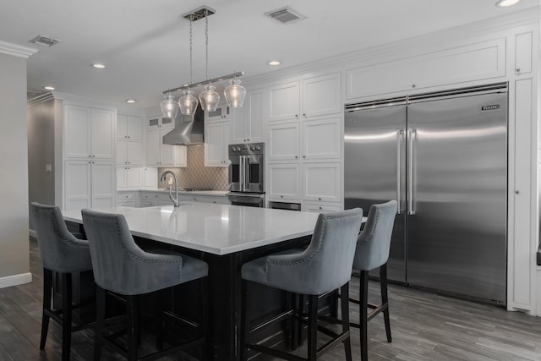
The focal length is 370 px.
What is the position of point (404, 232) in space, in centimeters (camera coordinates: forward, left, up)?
(373, -135, -53)

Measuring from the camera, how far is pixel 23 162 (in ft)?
13.0

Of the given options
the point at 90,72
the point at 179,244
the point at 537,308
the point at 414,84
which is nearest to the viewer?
the point at 179,244

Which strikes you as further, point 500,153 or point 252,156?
point 252,156

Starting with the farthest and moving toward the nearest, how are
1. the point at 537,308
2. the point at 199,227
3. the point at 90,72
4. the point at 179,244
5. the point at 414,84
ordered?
the point at 90,72 → the point at 414,84 → the point at 537,308 → the point at 199,227 → the point at 179,244

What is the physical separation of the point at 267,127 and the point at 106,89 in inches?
104

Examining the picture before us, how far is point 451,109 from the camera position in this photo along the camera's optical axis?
11.2ft

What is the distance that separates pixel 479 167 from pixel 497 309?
1.23m

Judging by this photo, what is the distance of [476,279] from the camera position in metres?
3.32

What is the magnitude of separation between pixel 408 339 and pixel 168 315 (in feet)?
5.49

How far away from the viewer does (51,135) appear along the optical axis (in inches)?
237

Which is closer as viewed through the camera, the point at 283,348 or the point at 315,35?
the point at 283,348

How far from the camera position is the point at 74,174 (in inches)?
240

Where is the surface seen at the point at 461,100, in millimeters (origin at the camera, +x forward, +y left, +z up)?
(3369, -1740, 730)

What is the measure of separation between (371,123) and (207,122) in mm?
3066

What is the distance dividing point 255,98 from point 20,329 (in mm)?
3610

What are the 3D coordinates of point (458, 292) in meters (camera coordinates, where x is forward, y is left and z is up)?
(3.44, -1.74, -1.04)

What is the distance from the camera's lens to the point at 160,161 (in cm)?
710

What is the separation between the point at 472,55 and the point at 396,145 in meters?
1.04

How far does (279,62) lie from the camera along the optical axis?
172 inches

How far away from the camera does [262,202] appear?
4.96 m

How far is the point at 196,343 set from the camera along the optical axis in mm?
2031

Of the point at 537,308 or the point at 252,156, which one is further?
the point at 252,156
